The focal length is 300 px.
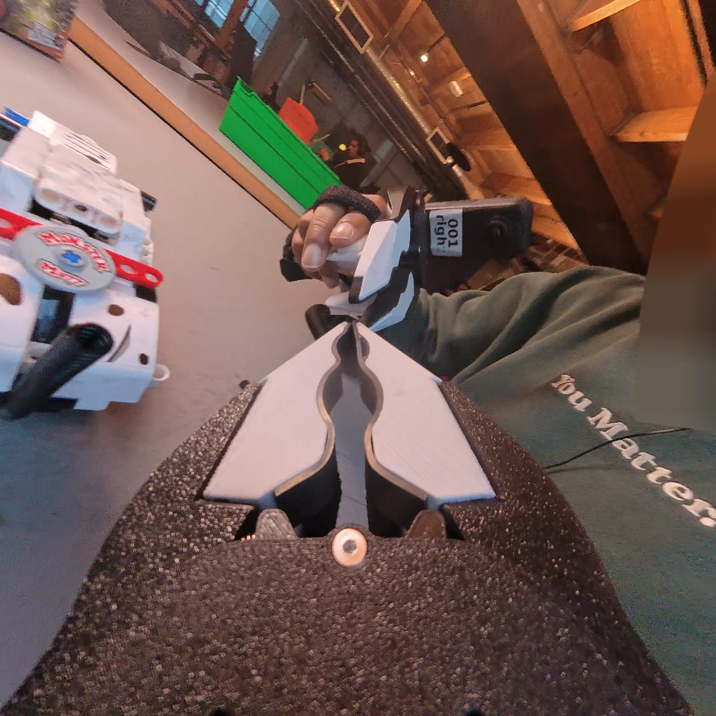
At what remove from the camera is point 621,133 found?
10.781 ft

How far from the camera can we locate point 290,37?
457.2 cm

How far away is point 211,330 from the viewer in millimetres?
250

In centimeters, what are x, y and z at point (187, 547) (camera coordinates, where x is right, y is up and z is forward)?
(-3.1, -3.5, 5.5)

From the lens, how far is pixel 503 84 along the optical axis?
11.023 ft

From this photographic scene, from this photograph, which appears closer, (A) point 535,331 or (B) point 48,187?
(B) point 48,187

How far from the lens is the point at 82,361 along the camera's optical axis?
6.1cm

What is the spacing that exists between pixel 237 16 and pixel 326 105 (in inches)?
59.07

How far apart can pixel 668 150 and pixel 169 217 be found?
5.088 m

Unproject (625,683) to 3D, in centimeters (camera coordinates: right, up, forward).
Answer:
(3.5, -4.3, 3.9)

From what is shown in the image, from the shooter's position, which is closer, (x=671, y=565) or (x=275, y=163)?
(x=671, y=565)

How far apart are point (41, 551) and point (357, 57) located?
275.21 inches

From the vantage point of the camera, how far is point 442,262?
128.1 centimetres

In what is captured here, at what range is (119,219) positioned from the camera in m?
0.118

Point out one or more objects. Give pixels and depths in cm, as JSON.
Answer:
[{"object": "white brick truck", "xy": [77, 278], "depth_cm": 9.7}, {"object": "green bin", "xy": [271, 154], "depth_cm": 66.5}]

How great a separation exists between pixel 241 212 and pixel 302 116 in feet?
9.396

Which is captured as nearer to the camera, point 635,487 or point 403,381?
point 403,381

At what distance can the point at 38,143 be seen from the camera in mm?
120
